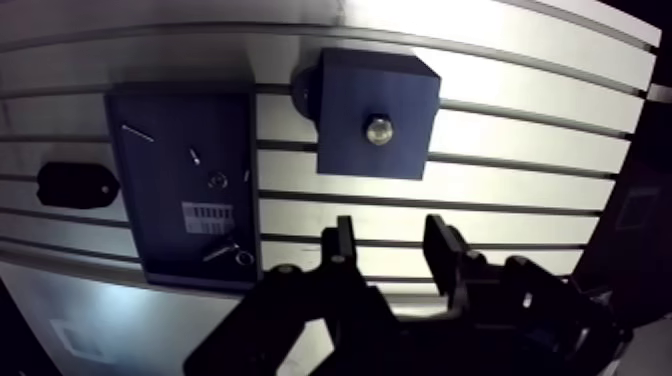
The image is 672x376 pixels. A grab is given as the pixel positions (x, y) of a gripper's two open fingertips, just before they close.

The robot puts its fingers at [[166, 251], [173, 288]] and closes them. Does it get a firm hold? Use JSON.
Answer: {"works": true}

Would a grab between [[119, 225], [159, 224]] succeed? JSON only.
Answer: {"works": true}

